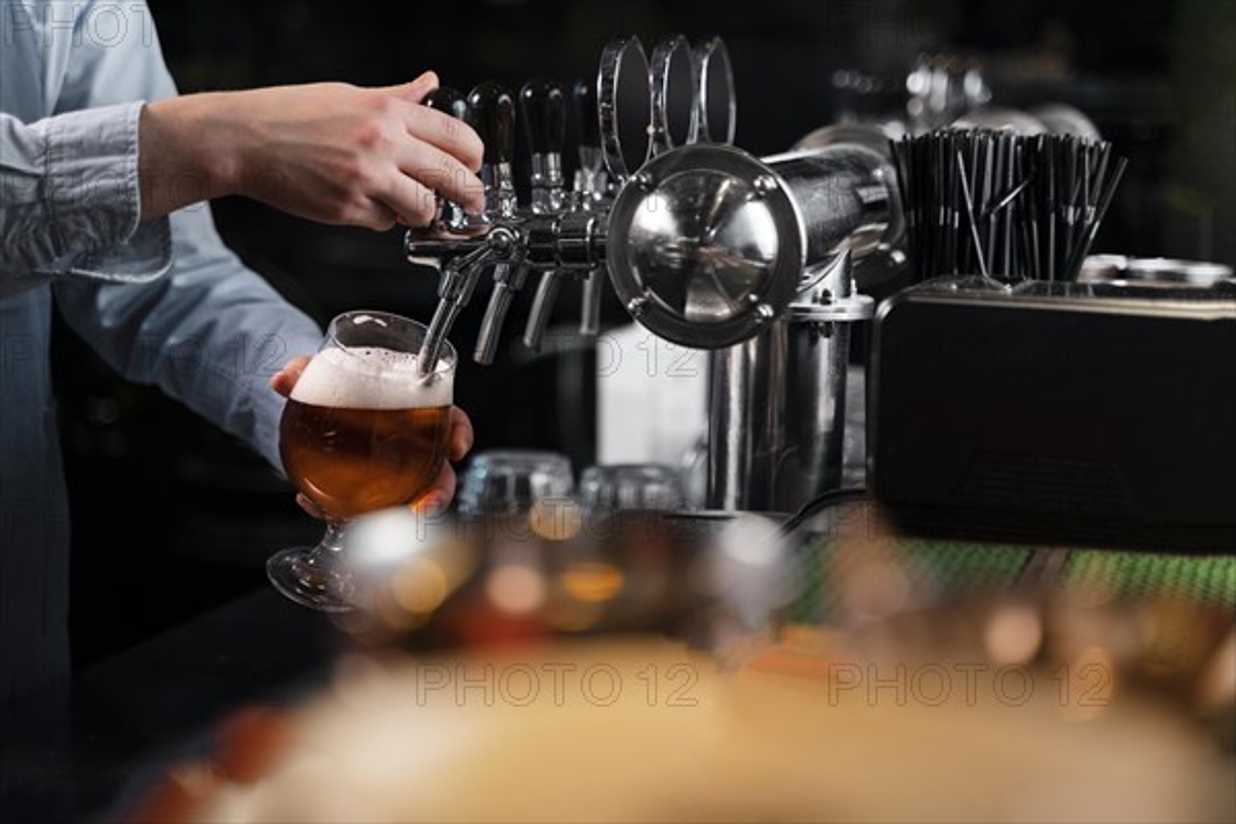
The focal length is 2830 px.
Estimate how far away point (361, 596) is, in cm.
155.1
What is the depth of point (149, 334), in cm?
199.7
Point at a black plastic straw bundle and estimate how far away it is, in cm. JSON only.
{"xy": [1004, 202], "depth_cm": 157.8}
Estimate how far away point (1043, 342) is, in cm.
139.7
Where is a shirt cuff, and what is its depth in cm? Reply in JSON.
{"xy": [99, 198], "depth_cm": 163.3}
